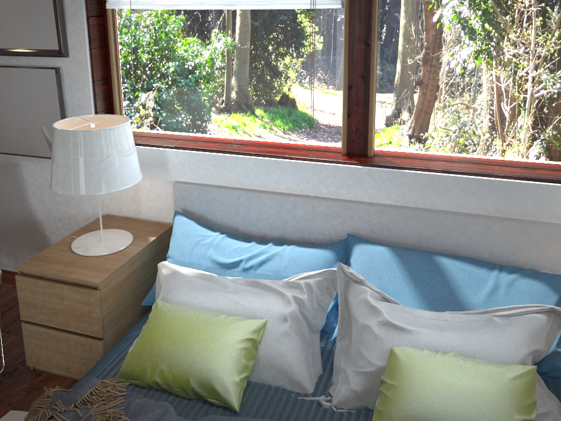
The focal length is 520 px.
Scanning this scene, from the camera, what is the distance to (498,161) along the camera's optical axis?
2246 mm

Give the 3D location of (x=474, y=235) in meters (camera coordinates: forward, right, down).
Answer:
(2.22, 0.81, 0.10)

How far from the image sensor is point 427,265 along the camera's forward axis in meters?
2.17

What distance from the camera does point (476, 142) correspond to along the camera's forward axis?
2.25m

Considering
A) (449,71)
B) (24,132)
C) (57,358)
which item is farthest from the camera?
(24,132)

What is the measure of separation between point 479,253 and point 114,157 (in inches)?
63.1

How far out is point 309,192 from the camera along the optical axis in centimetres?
243

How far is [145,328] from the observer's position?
202 cm

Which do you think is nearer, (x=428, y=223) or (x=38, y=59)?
(x=428, y=223)

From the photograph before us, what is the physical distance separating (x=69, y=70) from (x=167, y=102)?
536 mm

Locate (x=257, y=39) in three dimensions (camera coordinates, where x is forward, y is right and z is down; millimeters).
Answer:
(2383, -108, -808)

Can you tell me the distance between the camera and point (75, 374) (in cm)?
240

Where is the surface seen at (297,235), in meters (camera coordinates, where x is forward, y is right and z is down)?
(2.49, 0.08, 0.11)

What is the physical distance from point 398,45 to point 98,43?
152 cm

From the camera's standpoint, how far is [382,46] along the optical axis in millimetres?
2214

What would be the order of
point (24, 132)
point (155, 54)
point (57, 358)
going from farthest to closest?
1. point (24, 132)
2. point (155, 54)
3. point (57, 358)

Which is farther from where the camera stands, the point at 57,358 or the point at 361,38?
the point at 57,358

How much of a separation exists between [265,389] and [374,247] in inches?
28.2

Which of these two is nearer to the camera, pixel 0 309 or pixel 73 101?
pixel 73 101

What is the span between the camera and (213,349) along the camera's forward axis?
1.88 metres

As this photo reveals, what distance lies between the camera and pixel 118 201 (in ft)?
9.21

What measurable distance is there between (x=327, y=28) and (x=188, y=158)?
3.05 ft

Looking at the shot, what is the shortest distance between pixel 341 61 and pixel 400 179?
1.94 feet
